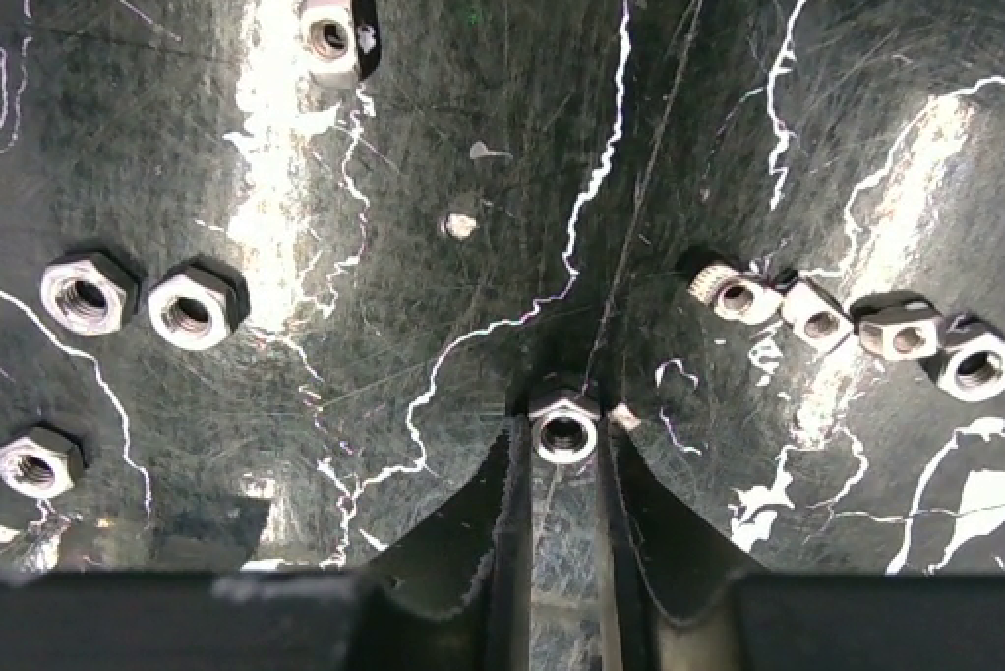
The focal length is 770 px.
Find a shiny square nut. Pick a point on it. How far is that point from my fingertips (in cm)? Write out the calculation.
Where the fingertips would meet: pixel (565, 439), depth: about 14.9 cm
Shiny square nut: pixel (813, 315), depth: about 13.3 cm
Forward = object depth - fingertip depth = 13.3 - 14.9 = -1.6 cm
Right of the fingertips: about 4.3 cm
Down from the fingertips: about -2.3 cm
Total distance = sqrt(forward^2 + right^2 + down^2) = sqrt((-1.6)^2 + 4.3^2 + (-2.3)^2) = 5.1 cm
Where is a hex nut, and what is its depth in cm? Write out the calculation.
Position in the image: (40, 463)
Edges: (7, 485), (76, 442)
Span in pixels = sqrt((76 - 7)^2 + (485 - 442)^2) = 81 px
Real span: about 1.6 cm
Depth = focal length * real span / span in pixels = 770 * 1.6 / 81 = 15.2 cm
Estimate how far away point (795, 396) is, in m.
0.15
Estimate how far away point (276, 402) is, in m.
0.15
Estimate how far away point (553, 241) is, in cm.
13.2
